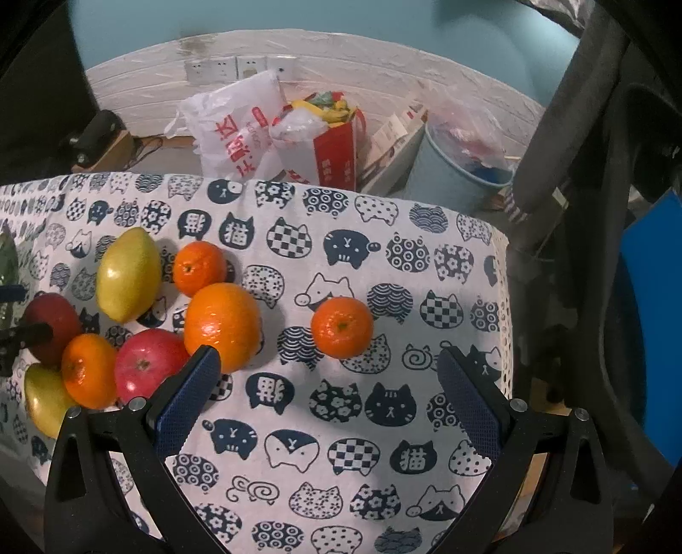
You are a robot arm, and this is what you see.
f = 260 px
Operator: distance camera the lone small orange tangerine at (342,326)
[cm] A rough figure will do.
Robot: 18
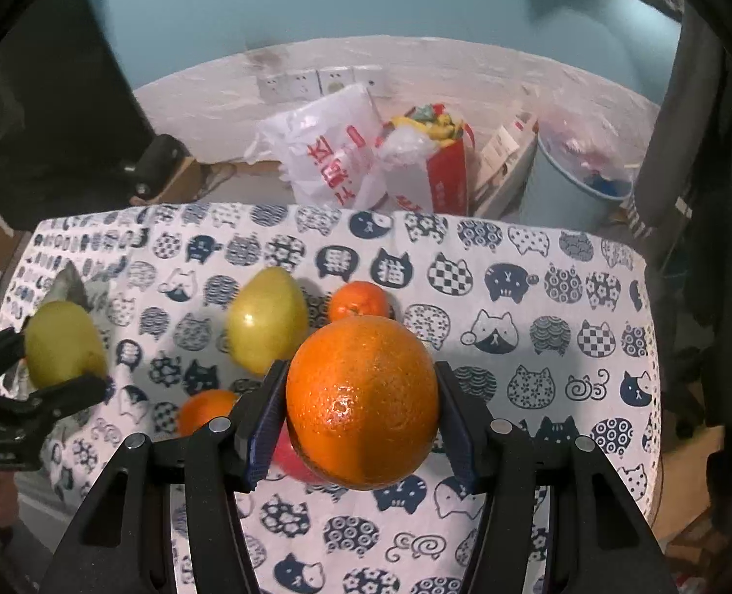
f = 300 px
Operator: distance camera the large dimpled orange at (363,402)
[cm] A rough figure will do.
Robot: 8
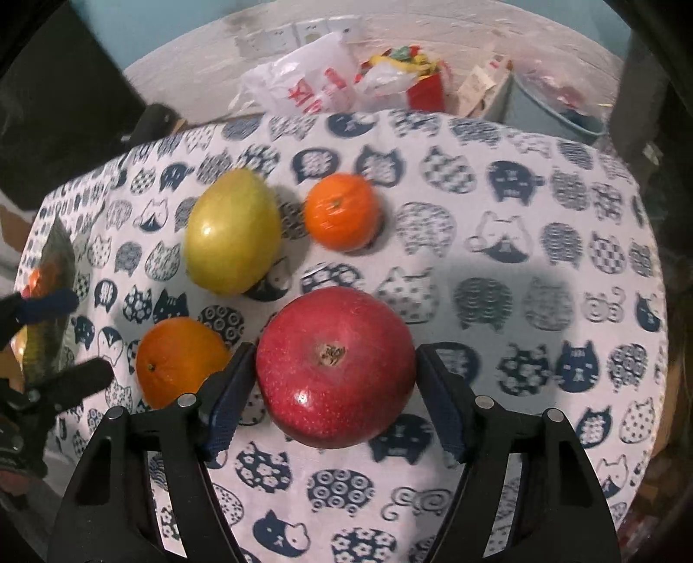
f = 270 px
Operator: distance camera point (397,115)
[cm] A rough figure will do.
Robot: 18
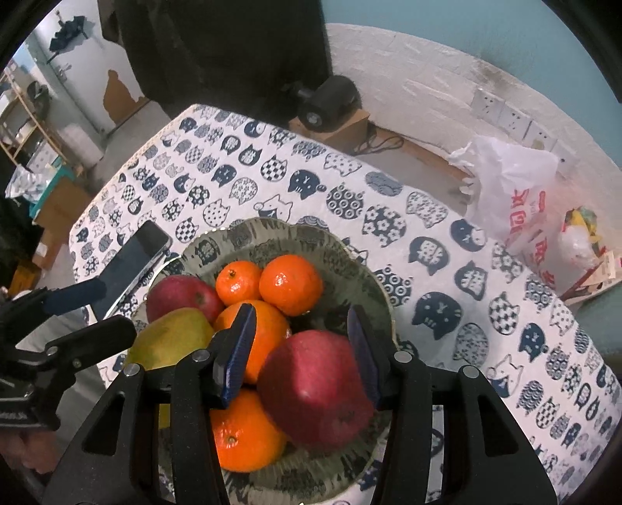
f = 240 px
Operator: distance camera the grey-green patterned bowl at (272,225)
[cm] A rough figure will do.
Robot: 23
